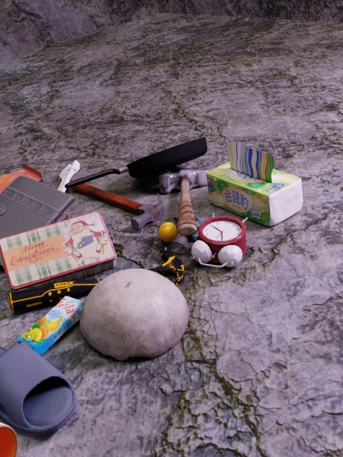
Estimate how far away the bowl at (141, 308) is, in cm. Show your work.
Edges: (81, 314), (189, 314)
True size ≈ 17.3 cm
Size in pixels = 189 - 81 = 108 px
Focal length ≈ 580 px
Distance = focal length · true size / size in pixels = 580 · 17.3 / 108 = 92.9 cm
